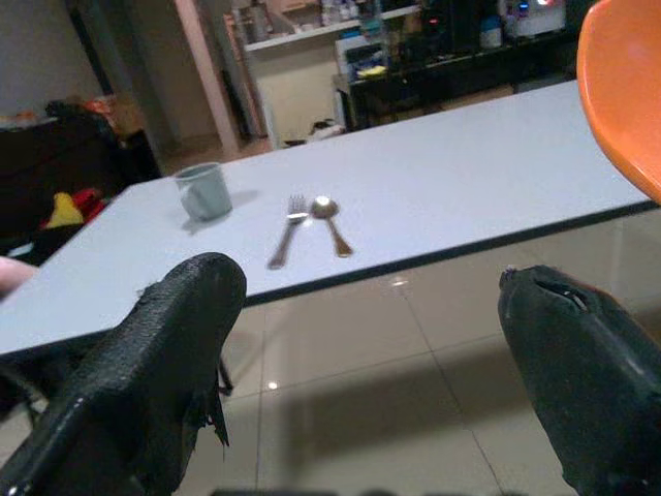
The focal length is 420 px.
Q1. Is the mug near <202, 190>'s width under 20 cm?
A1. Yes.

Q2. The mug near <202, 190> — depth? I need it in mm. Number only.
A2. 623

